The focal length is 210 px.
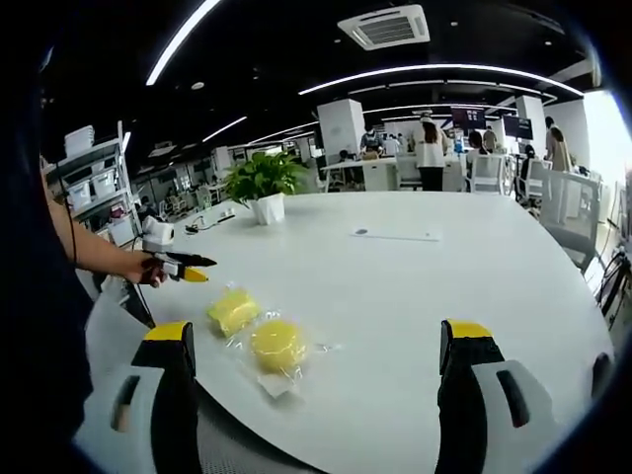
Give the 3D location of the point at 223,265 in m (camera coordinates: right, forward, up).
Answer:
(-0.299, 0.613, -0.104)

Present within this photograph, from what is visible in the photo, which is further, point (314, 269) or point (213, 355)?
point (314, 269)

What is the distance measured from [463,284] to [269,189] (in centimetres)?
77.7

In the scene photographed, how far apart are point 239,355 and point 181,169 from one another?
658.1cm

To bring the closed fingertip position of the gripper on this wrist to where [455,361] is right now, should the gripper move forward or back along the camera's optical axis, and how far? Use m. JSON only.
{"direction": "back", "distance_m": 0.065}

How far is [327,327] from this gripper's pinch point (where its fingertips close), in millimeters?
221

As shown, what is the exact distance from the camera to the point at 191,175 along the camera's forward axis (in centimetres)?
532.7

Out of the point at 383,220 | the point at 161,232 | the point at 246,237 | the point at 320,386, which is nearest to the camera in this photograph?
the point at 320,386

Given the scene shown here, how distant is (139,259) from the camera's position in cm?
32.1

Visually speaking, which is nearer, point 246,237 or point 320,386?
point 320,386

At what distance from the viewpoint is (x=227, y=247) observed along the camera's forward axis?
0.753 m

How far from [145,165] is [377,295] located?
6661 mm

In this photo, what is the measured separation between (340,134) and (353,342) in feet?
19.918

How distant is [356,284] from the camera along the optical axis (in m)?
0.416

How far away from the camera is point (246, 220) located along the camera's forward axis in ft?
3.469

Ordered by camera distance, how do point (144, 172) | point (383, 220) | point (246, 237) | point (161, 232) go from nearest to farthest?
point (161, 232) → point (383, 220) → point (246, 237) → point (144, 172)

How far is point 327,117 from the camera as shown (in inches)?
214.17

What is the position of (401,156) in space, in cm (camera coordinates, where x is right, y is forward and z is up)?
(136.5, 303.4, 123.7)

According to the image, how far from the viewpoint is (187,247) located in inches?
33.36

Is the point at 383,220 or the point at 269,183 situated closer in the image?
the point at 383,220

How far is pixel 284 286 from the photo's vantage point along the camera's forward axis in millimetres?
455

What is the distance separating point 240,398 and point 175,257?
1.060ft

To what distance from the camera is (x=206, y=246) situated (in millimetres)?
804

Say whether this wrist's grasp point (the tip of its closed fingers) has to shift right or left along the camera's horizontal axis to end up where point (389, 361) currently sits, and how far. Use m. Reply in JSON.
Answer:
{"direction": "right", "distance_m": 0.088}

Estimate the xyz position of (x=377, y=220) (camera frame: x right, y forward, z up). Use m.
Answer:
(0.217, 0.728, 0.043)

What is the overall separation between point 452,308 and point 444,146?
2.687 metres

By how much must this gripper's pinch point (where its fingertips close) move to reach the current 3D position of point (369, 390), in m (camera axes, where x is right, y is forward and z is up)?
(0.055, 0.072, -0.143)
